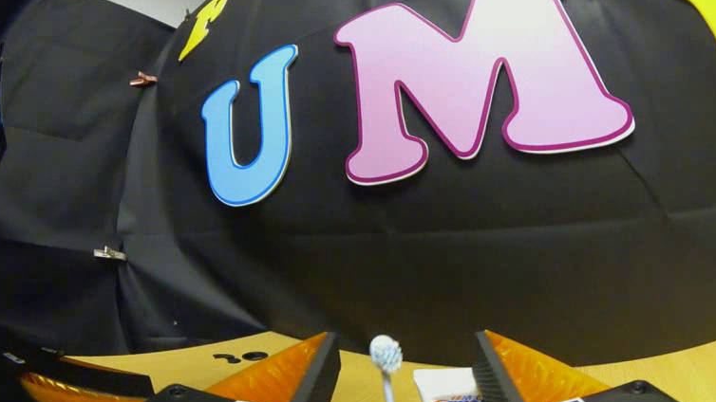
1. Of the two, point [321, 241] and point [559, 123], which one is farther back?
point [321, 241]
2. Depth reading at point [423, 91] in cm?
34.7 cm
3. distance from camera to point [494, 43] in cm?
29.2 cm
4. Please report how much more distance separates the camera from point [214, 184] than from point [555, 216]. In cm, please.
33.2 cm
